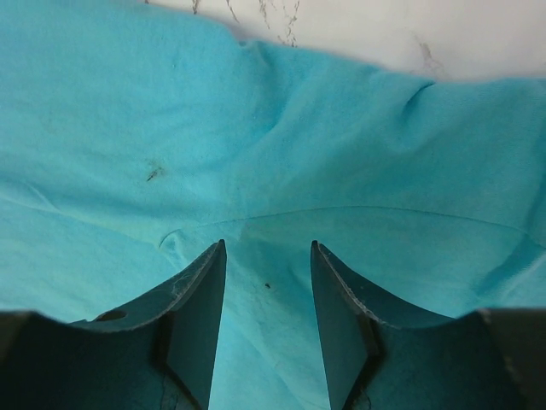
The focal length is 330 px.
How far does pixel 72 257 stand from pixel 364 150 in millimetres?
187

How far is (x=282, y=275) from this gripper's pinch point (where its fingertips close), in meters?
0.024

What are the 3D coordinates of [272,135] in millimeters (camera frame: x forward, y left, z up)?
(147, 0, 31)

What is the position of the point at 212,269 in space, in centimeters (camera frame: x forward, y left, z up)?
(11.6, 2.0, -2.2)

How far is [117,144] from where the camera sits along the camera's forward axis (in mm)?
181

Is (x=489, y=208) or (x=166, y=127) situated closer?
(x=489, y=208)

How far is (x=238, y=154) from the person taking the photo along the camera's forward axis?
15.9 centimetres

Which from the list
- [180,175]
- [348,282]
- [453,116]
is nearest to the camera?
[348,282]

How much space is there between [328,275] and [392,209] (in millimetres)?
60

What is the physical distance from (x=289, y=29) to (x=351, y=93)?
0.042m

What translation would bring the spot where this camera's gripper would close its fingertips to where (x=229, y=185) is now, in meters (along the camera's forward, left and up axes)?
(0.015, 0.018, 0.031)

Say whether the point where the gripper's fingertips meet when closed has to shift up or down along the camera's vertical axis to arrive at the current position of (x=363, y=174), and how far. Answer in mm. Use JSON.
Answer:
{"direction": "up", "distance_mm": 34}

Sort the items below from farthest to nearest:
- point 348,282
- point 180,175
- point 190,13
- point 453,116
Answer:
1. point 180,175
2. point 190,13
3. point 453,116
4. point 348,282

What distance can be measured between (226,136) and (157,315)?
0.345ft

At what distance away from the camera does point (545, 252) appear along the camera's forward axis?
0.424 ft

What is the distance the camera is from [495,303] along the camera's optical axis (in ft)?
0.483

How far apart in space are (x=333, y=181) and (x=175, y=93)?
0.296ft

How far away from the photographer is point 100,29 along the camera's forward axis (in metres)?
0.165

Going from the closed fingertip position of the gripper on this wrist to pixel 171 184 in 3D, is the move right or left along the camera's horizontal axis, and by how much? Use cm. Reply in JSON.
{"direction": "left", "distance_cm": 5.2}

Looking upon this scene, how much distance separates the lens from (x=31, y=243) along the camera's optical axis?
21.2 cm

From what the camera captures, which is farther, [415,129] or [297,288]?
[297,288]

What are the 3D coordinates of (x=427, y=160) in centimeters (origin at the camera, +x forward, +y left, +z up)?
(13.8, -6.5, 1.9)

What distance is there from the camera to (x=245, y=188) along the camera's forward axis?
0.161 metres

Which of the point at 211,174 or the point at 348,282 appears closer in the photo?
the point at 348,282

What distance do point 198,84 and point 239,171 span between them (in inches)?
1.85

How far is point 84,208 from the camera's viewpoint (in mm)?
195

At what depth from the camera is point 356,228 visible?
0.515ft
